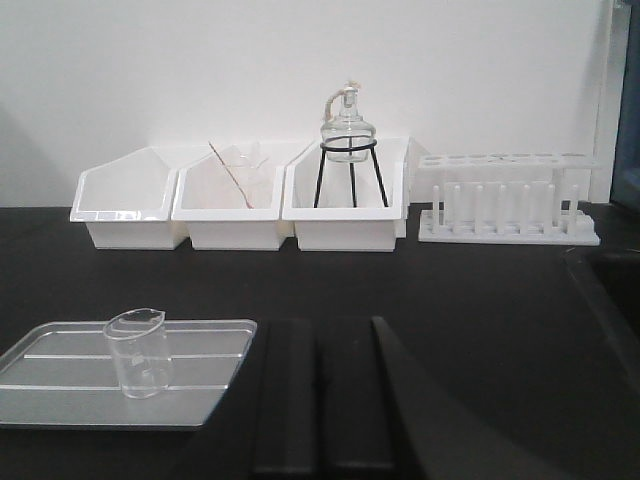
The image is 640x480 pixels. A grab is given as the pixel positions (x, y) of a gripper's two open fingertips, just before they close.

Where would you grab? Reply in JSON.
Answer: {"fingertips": [[97, 362], [182, 335]]}

